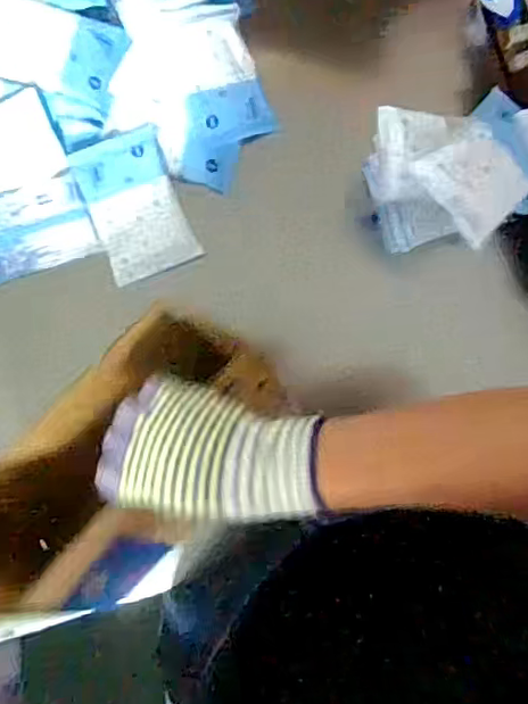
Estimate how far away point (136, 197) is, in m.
0.609
